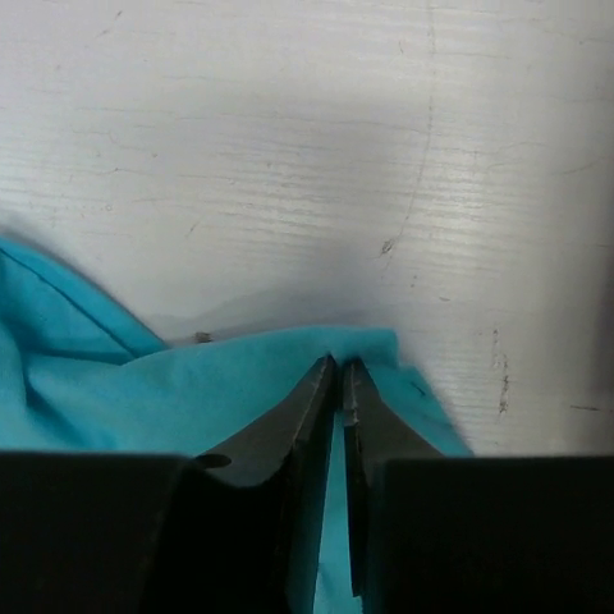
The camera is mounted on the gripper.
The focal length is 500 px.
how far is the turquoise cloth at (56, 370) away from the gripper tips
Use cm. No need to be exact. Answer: That's about 10cm.
